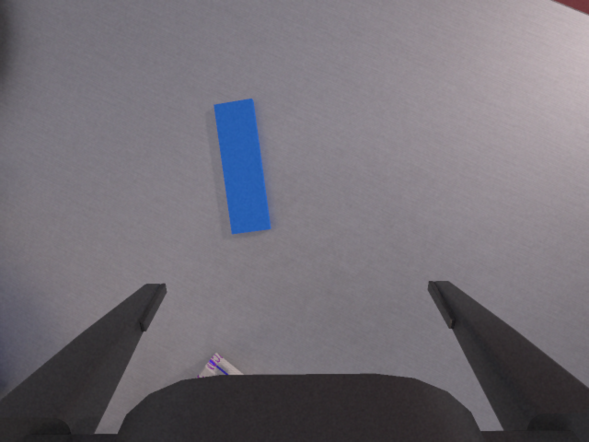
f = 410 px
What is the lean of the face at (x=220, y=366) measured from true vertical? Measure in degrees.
0°
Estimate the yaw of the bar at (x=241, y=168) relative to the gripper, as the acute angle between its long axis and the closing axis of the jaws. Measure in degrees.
83°
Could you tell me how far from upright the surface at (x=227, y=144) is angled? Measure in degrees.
90°
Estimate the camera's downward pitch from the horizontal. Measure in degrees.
84°
